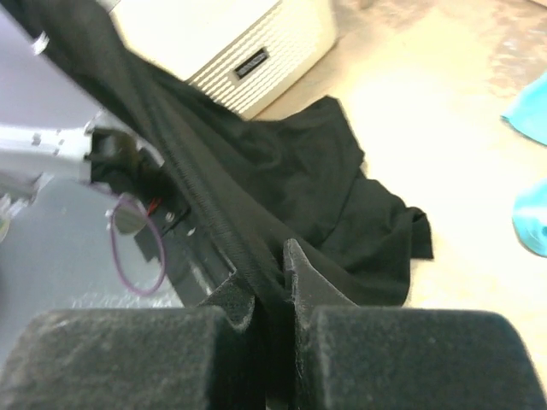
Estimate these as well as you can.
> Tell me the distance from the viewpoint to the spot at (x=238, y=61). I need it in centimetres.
48.4 centimetres.
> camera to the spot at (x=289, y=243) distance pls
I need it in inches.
5.3 inches.
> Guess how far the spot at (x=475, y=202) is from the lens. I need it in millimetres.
419 millimetres.
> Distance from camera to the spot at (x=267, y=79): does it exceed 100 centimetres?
No.
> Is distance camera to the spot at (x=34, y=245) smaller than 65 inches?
Yes.
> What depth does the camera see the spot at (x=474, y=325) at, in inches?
1.3 inches.
